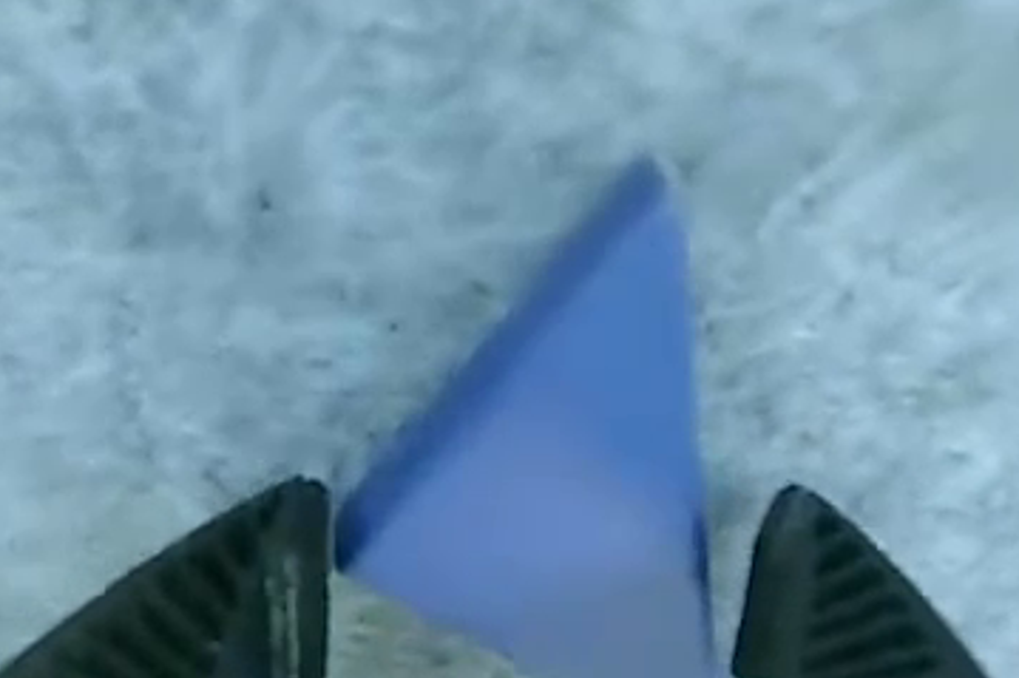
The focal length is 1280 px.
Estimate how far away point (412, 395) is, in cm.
12.1
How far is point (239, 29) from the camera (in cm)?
10.4
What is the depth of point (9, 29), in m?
0.105
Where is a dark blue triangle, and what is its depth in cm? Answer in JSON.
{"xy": [560, 466], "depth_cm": 11.6}
